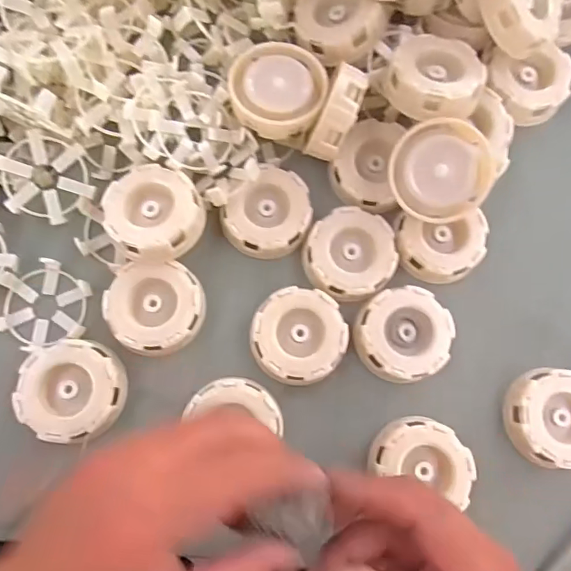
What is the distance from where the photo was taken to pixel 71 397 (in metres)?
0.301

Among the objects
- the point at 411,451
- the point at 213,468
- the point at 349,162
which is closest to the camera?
the point at 213,468

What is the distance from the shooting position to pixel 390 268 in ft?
1.067

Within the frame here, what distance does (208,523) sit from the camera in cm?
19.6

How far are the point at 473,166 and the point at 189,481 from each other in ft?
0.810

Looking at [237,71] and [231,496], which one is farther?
[237,71]

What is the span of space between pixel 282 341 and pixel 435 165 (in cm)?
15.0

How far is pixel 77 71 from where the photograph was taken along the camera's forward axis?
288 mm

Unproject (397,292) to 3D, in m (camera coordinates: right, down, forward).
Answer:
(0.074, 0.004, 0.323)

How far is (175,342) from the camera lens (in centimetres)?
30.8

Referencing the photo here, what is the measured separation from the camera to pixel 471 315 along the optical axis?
353 millimetres

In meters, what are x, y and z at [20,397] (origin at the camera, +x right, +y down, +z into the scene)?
(-0.158, 0.067, 0.292)

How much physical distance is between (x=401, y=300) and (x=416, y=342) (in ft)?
0.098

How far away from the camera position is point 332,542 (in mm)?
248

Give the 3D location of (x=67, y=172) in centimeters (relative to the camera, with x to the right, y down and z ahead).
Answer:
(-14.2, -7.4, 32.0)

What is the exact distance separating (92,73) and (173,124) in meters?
0.057

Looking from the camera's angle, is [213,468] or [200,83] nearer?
[213,468]

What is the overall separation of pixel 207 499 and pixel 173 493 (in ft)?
0.051

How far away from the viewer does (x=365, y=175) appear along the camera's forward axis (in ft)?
1.134

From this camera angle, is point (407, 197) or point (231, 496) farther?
point (407, 197)

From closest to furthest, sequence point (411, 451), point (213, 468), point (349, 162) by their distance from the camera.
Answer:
point (213, 468)
point (411, 451)
point (349, 162)

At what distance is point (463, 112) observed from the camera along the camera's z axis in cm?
30.7

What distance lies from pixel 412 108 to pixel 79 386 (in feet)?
0.889
